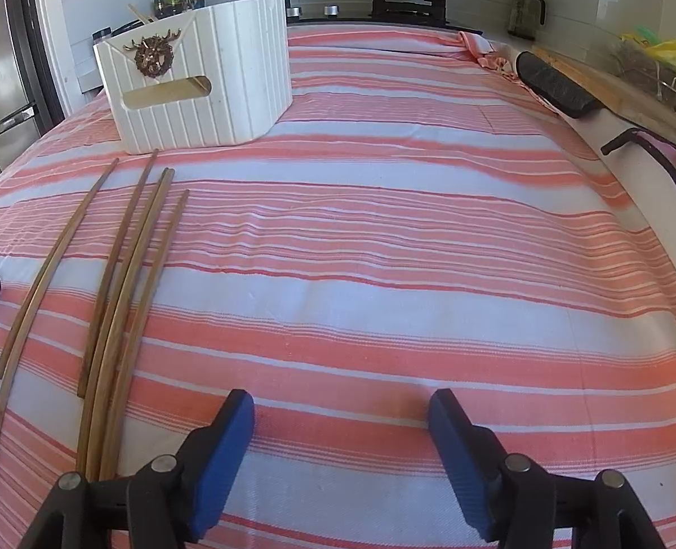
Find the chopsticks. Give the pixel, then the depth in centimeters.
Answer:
[120, 297], 15.5 centimeters

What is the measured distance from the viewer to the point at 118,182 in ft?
0.810

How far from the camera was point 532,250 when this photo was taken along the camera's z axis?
17.1cm

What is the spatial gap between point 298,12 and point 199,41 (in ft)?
2.011

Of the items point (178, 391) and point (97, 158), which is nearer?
point (178, 391)

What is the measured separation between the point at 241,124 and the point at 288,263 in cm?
15.8

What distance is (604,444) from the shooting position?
9.5 cm

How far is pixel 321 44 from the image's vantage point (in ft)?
1.774

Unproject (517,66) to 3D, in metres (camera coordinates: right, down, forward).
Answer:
(0.278, -0.335, 0.419)

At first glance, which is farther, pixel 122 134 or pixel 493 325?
pixel 122 134

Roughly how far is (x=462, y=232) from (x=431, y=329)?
6.9 centimetres

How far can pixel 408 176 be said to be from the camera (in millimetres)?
221

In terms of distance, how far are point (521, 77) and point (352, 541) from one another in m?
0.576

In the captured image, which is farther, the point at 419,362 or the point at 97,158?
the point at 97,158

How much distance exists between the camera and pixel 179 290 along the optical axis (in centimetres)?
15.9

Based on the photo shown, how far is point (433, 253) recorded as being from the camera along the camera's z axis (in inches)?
6.73

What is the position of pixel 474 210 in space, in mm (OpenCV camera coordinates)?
(82, -40, 195)

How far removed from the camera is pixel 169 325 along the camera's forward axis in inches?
5.72
